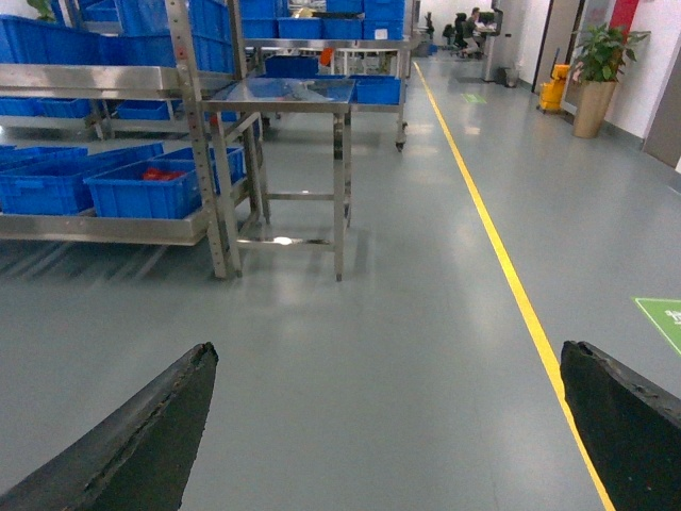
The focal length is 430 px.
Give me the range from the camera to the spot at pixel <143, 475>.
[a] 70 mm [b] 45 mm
[a]
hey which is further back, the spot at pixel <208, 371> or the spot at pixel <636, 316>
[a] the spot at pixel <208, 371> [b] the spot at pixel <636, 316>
[b]
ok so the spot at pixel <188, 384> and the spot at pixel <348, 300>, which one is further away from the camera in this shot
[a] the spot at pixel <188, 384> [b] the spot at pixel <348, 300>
[b]
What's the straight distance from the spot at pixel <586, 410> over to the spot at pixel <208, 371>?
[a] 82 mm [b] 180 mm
[a]
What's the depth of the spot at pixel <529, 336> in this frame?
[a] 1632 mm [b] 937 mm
[a]
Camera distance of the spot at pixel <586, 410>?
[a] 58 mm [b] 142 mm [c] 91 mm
[c]
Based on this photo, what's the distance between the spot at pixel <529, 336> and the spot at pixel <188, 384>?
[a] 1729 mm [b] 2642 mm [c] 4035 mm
[a]
